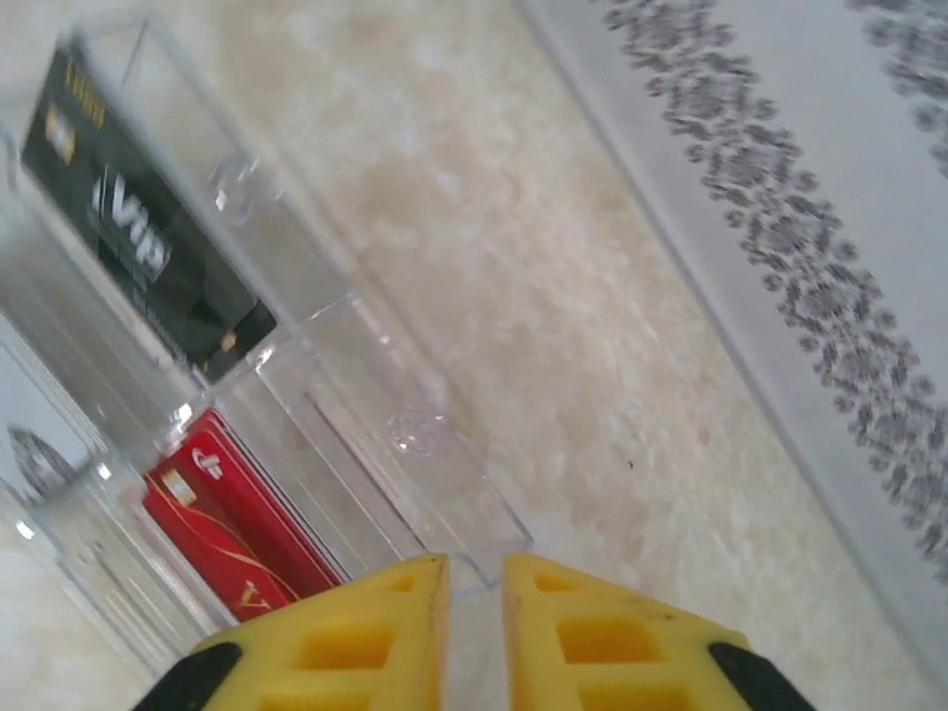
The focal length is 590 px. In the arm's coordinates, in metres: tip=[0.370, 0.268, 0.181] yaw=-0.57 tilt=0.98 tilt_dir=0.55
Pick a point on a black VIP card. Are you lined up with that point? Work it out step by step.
Black VIP card: at (83, 154)
Going straight down, the gripper lands at: (278, 592)
Error right in the image ≈ -0.077 m
Error up in the image ≈ 0.117 m
Image right, in the arm's axes = (cos(yaw), sin(yaw)) = (cos(-0.57), sin(-0.57)) = (0.842, -0.540)
Image up, in the arm's axes = (-sin(yaw), cos(yaw)) = (0.540, 0.842)
Move = error right · image right + error up · image up = -0.077 · (0.842, -0.540) + 0.117 · (0.540, 0.842) = (-0.002, 0.140) m
New position = tip + move = (0.370, 0.268) + (-0.002, 0.140) = (0.368, 0.408) m
Distance to move = √((-0.002)² + 0.140²) = 0.140 m
Lined up (within 0.02 m)? 0.140 ≥ 0.02, so no
